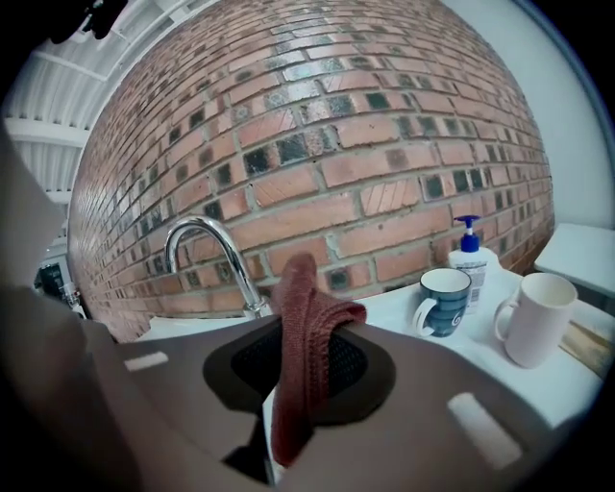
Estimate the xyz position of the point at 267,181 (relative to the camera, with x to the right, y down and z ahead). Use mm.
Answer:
(-68, -109, 240)

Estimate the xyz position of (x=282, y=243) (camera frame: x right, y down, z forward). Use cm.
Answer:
(-4.2, 0.1, 25.6)

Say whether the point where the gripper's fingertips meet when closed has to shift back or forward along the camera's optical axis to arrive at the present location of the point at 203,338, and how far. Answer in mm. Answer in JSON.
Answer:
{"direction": "back", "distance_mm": 53}

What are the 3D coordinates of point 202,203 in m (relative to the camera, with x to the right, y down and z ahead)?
(-0.216, -0.083, 0.258)

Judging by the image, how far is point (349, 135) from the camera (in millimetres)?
212

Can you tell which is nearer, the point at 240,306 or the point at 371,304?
the point at 371,304

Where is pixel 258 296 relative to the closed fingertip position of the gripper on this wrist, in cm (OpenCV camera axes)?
(-6.5, 2.7, 9.7)

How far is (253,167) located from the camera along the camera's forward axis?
238mm

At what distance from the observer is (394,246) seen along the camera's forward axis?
0.237m

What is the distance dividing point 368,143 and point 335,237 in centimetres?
17.6

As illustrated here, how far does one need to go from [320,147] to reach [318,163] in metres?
0.030

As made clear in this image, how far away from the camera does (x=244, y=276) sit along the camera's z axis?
194 mm

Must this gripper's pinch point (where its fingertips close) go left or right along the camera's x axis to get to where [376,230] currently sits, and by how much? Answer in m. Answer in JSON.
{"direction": "right", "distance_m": 0.127}

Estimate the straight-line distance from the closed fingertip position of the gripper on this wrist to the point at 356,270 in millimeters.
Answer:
173

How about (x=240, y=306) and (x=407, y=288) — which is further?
(x=240, y=306)

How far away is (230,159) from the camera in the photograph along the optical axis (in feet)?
0.782

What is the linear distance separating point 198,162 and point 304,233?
274 mm

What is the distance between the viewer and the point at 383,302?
23.9cm

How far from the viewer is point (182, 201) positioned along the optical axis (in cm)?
26.2

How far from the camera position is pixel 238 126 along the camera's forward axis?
0.225 m

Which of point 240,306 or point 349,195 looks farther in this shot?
point 240,306

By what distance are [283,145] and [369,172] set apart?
155 millimetres

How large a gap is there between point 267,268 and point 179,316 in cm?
35.6

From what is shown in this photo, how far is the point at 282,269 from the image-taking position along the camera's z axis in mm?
264

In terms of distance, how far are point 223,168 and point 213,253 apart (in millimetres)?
172
